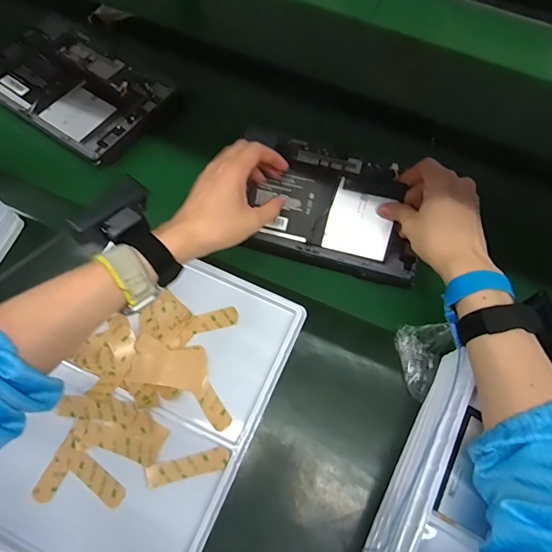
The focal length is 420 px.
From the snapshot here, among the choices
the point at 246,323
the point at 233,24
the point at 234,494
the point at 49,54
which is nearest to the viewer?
the point at 234,494

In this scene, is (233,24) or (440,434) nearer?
(440,434)

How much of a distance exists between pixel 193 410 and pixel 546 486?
303 millimetres

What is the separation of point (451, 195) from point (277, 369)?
0.25 meters

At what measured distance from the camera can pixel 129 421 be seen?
1.381 ft

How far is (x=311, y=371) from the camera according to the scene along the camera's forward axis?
0.46 metres

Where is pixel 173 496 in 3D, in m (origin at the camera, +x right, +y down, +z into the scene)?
(-0.097, 0.209, 0.400)

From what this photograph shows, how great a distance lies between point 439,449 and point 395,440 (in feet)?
0.28

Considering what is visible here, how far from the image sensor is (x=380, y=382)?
0.46 metres

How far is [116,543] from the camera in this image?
1.263ft

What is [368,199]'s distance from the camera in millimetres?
490

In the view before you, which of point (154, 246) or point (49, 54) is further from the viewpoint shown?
point (49, 54)

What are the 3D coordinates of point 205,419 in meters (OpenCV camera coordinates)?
(-0.072, 0.146, 0.428)

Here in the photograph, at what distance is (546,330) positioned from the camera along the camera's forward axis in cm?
35.6

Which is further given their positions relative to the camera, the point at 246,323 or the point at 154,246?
the point at 246,323

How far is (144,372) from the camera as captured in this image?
1.444 feet

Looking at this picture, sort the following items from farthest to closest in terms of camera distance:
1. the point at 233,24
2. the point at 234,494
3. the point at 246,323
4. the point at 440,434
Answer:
1. the point at 233,24
2. the point at 246,323
3. the point at 234,494
4. the point at 440,434

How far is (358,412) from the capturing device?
448mm

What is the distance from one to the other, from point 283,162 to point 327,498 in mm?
347

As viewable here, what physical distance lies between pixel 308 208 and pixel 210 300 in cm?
15.6

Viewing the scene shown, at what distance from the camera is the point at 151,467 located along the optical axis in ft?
1.34

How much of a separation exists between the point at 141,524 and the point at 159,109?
0.49 metres

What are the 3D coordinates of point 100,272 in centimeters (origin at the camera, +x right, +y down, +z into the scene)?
(-14.1, -0.2, 33.8)
